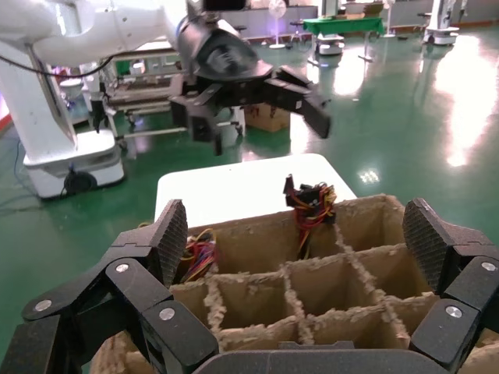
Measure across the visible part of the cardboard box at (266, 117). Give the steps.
True size ~ 48.9 cm
Opposite edges: (244, 111), (289, 124)
Size in the image = sqrt((289 - 244)**2 + (124 - 111)**2) = 47 px
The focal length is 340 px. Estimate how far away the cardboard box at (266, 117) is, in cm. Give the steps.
Depth = focal length * true size / size in the image = 340 * 48.9 / 47 = 353.7 cm
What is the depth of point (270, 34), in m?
7.465
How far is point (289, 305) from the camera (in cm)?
38.9
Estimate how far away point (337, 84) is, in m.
4.432
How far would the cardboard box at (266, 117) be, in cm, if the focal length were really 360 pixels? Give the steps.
Depth = focal length * true size / size in the image = 360 * 48.9 / 47 = 374.6 cm
